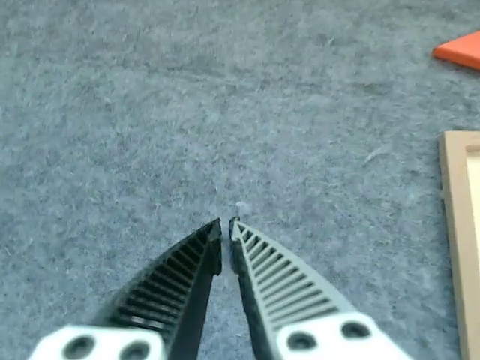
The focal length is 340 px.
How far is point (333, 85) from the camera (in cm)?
21.8
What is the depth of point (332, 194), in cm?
19.8
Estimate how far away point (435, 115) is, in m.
0.203
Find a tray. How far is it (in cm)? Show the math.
Location: (456, 225)
Endpoints: (459, 131), (459, 342)
Apparent size = 342 − 131 = 211 px
True size ≈ 11.1 cm
Depth = focal length × true size ÷ apparent size = 340 × 11.1 ÷ 211 = 17.9 cm
